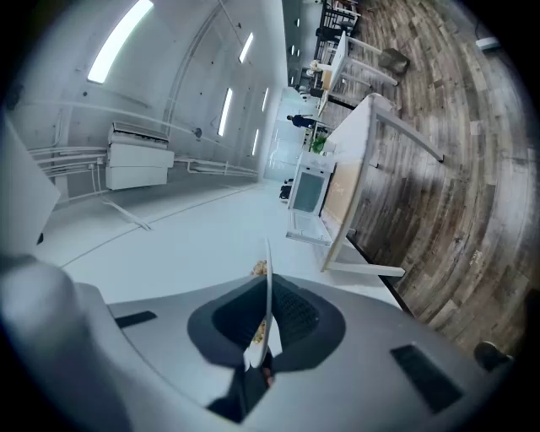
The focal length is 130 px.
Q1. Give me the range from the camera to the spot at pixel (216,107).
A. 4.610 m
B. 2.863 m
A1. B

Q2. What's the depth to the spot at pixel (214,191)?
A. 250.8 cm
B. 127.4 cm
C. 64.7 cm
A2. A

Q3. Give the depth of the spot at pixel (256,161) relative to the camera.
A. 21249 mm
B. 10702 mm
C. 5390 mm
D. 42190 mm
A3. C

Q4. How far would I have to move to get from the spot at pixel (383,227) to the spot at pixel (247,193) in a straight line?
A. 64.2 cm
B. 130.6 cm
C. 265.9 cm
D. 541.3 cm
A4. C

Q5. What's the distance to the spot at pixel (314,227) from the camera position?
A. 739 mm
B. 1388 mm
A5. A

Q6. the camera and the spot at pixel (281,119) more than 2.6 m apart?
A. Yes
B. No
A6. A

